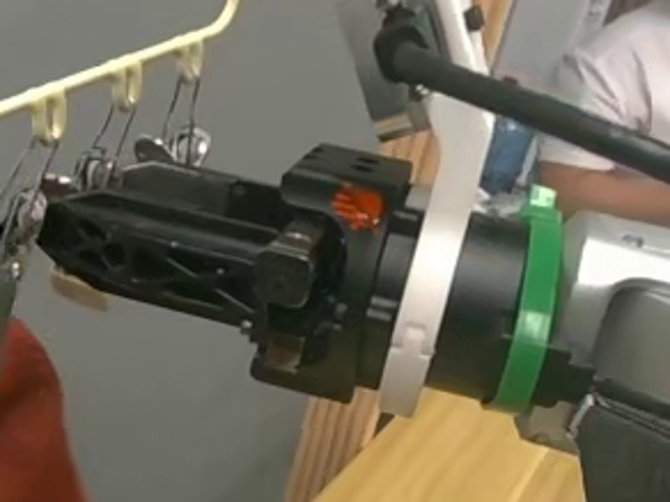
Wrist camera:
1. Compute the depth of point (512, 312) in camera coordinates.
0.214 meters.
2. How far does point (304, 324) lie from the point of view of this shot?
0.206 meters.
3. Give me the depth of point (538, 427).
0.232 meters.
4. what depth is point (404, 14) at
0.190 meters.
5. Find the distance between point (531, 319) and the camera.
0.213 meters.
